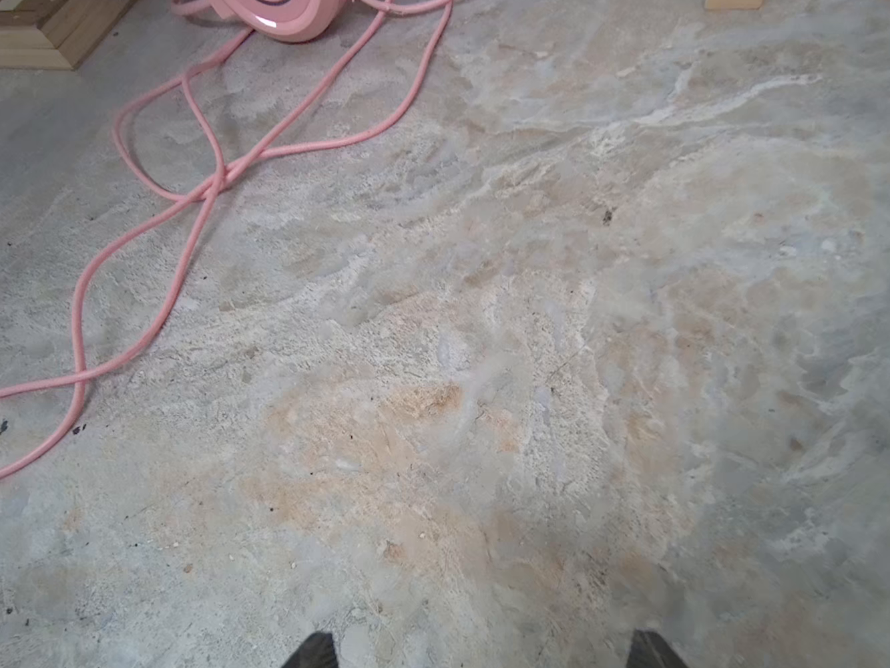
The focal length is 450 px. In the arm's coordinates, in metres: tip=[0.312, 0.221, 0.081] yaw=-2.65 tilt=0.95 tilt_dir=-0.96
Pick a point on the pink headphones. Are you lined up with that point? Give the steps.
Pink headphones: pixel (286, 1)
Going straight down, the gripper lands at: (507, 655)
Gap right in the image ≈ -0.124 m
Gap up in the image ≈ 0.345 m
Image right, in the arm's axes = (cos(yaw), sin(yaw)) = (cos(-2.65), sin(-2.65)) = (-0.882, -0.472)
Image up, in the arm's axes = (-sin(yaw), cos(yaw)) = (0.472, -0.882)
Move = gap right * image right + gap up * image up = -0.124 * (-0.882, -0.472) + 0.345 * (0.472, -0.882) = (0.272, -0.246) m
Target = tip + move = (0.312, 0.221) + (0.272, -0.246) = (0.584, -0.025) m
Distance to move = sqrt(0.272^2 + (-0.246)^2) = 0.367 m
Lined up (within 0.02 m)? 0.367 >= 0.02, so no
